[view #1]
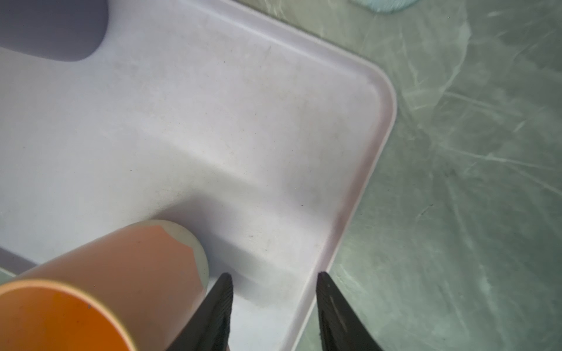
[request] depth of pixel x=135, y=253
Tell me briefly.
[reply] The photo places pixel x=135, y=253 at a depth of 4.5 inches.
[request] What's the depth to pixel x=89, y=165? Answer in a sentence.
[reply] The estimated depth of pixel x=89, y=165 from the camera is 7.0 inches.
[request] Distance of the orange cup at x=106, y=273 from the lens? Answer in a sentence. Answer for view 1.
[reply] The orange cup at x=106, y=273 is at a depth of 3.8 inches.
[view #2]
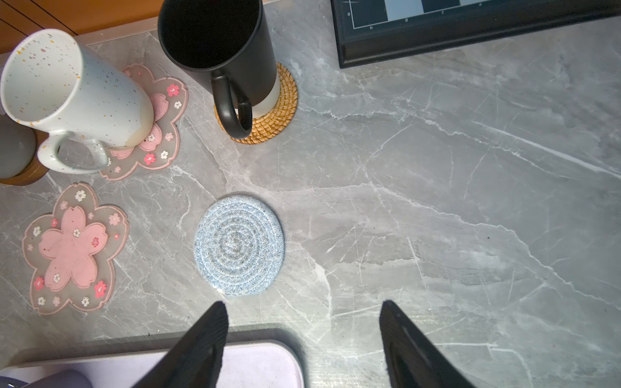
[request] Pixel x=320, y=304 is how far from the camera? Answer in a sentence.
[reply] Seen from the camera, pixel x=320, y=304 lies at a depth of 9.2 inches.
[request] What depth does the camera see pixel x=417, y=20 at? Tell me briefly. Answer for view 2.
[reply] Measured from the camera, pixel x=417, y=20 is 8.8 inches away.
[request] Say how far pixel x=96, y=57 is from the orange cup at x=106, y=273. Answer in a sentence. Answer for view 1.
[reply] From pixel x=96, y=57 to the orange cup at x=106, y=273 it is 6.7 inches.
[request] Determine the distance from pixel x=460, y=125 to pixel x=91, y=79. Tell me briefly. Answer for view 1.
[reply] The straight-line distance between pixel x=460, y=125 and pixel x=91, y=79 is 12.3 inches.
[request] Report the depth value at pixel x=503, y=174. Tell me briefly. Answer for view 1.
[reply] The camera depth at pixel x=503, y=174 is 6.4 inches.
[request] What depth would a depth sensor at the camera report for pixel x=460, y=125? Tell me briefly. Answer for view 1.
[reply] Along the camera's viewing axis, pixel x=460, y=125 is 6.4 inches out.
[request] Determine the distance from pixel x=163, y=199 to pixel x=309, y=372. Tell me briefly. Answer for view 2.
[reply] The distance of pixel x=163, y=199 from pixel x=309, y=372 is about 9.9 inches.
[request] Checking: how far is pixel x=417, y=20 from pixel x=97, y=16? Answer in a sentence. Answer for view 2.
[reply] The vector from pixel x=417, y=20 to pixel x=97, y=16 has a length of 18.1 inches.
